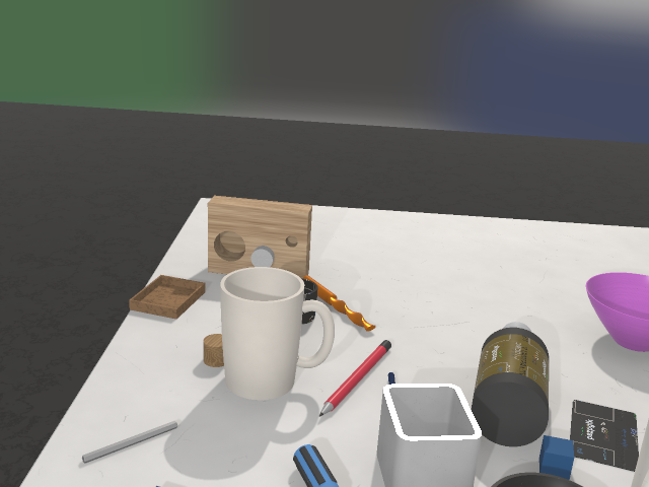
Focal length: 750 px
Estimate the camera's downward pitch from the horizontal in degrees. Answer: 22
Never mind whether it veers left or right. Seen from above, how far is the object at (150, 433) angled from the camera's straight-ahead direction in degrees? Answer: 50
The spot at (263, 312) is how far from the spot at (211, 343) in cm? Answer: 10.3
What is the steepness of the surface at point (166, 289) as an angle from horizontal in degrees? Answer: 1
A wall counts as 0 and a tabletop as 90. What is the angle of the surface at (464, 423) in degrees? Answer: 1
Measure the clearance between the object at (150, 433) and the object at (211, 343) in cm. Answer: 9.4
